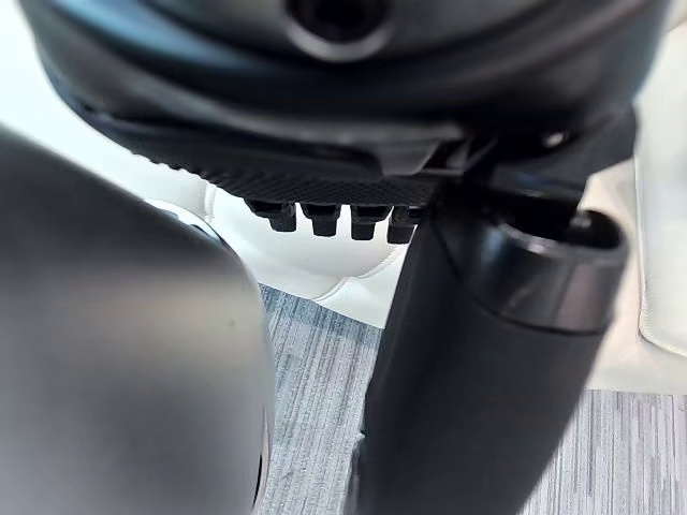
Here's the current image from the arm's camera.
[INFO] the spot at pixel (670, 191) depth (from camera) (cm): 46.4
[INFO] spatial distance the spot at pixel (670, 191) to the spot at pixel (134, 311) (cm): 65.8
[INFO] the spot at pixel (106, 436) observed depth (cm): 6.8
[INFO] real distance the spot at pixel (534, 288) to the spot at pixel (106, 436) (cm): 8.8
